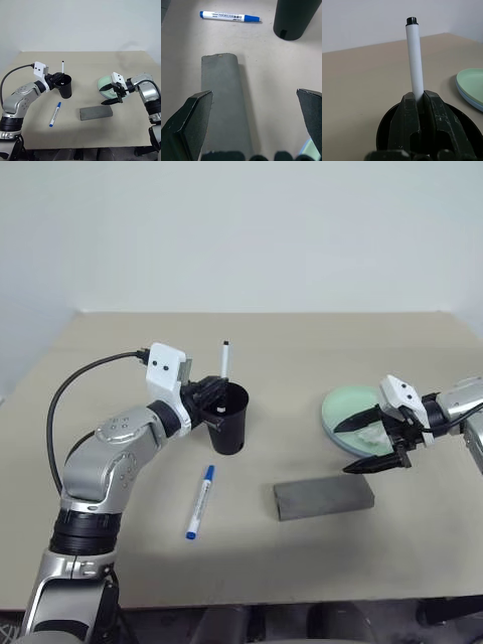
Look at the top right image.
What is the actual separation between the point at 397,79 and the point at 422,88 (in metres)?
0.277

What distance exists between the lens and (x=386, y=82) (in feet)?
1.184

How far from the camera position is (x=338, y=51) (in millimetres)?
514

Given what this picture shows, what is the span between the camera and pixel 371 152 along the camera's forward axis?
1.98 inches

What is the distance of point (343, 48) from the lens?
1.782 ft

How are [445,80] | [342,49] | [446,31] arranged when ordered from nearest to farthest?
[445,80]
[342,49]
[446,31]

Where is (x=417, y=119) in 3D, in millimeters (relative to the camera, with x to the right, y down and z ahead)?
(7, 19, 64)

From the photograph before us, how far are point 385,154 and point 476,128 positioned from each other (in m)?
0.121

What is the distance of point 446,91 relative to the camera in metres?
0.342

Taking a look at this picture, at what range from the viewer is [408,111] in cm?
6.9

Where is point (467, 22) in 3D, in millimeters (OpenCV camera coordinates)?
(428, -385, 855)

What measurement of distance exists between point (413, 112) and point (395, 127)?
12mm

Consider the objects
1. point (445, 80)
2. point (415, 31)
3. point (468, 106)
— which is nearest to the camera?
point (415, 31)

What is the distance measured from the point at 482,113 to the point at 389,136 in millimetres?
287

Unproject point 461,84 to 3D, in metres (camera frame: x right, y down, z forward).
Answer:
(0.158, 0.011, 0.351)

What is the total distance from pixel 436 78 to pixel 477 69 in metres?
0.136

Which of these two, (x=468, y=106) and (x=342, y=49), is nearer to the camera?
(x=468, y=106)

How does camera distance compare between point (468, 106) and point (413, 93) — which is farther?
point (468, 106)

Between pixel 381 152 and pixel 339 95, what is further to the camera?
pixel 339 95

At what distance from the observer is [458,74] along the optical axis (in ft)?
1.188

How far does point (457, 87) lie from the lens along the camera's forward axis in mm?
328

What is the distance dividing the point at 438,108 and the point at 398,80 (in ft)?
0.989

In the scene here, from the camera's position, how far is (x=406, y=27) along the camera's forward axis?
0.094 m
